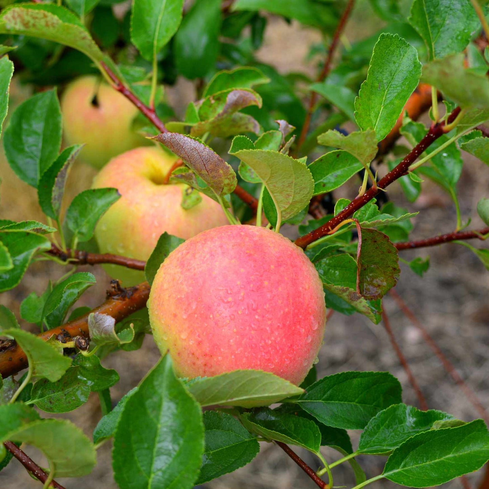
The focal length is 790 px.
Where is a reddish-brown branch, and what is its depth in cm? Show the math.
Pixel: (380, 184)
Edges: (301, 247), (460, 110)
Size in pixels = √((460 - 301)² + (247 - 110)²) = 210 px
Actual size ≈ 9.6 cm
Distance = focal length × actual size / size in pixels = 790 × 9.6 / 210 = 36.1 cm
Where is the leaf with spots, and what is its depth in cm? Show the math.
Pixel: (202, 162)
Edges: (163, 132), (234, 187)
Size in pixels = √((234 - 163)² + (187 - 132)²) = 90 px
Actual size ≈ 4.2 cm
Distance = focal length × actual size / size in pixels = 790 × 4.2 / 90 = 36.9 cm
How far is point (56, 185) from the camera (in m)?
0.46
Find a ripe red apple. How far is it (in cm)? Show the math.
Pixel: (237, 304)
Edges: (149, 295), (324, 314)
Size in pixels = √((324 - 149)² + (314 - 295)²) = 176 px
Actual size ≈ 8.0 cm
Distance = focal length × actual size / size in pixels = 790 × 8.0 / 176 = 35.9 cm
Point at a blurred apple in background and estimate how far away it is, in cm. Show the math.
Pixel: (98, 120)
Edges: (73, 82), (118, 154)
Size in pixels = √((118 - 73)² + (154 - 82)²) = 85 px
Actual size ≈ 6.9 cm
Distance = focal length × actual size / size in pixels = 790 × 6.9 / 85 = 64.1 cm
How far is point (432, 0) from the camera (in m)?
0.40
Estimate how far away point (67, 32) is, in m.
0.43
